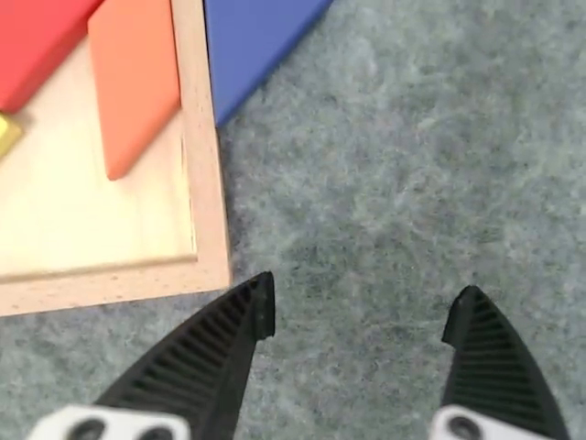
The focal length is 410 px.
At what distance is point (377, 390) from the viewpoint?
0.510ft

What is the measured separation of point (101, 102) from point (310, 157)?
7.2 cm

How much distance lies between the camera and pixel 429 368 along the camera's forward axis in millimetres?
158

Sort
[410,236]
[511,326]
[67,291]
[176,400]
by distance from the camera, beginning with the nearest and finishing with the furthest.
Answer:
[176,400] < [511,326] < [67,291] < [410,236]

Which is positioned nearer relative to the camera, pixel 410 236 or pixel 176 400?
pixel 176 400

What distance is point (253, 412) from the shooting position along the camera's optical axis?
150 mm

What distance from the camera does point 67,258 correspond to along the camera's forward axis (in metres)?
0.14

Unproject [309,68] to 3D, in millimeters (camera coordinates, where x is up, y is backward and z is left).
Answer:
(53, -150, -7)

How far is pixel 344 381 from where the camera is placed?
0.504ft

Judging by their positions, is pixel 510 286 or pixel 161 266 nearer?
pixel 161 266

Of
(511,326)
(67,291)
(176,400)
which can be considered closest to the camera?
(176,400)

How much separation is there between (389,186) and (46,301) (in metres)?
0.12

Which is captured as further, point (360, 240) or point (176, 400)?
point (360, 240)

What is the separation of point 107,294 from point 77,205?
32 mm

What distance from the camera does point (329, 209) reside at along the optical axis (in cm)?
15.1

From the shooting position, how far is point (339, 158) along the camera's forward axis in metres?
0.15

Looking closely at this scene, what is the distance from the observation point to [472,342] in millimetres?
99

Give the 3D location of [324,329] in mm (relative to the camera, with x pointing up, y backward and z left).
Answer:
(-42, -152, -13)

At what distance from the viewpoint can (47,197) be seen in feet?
0.46

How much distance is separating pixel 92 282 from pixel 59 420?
69 millimetres

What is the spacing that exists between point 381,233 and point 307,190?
32mm

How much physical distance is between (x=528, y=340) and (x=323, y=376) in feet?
0.27

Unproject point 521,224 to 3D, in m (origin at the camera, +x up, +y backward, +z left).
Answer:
(-0.004, -0.160, -0.089)
